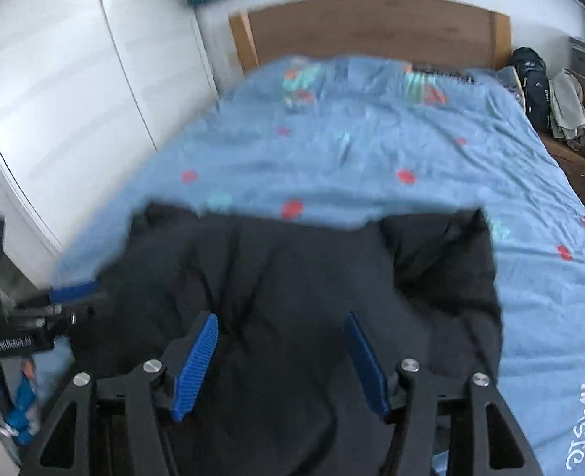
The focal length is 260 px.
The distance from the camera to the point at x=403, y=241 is twenty-three centimetres.
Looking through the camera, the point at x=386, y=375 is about seven centimetres away.
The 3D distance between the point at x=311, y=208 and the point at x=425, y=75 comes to eighty-seven centimetres.
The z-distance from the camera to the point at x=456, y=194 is forty-three centimetres.
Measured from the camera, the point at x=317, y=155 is fifty-nine centimetres away.
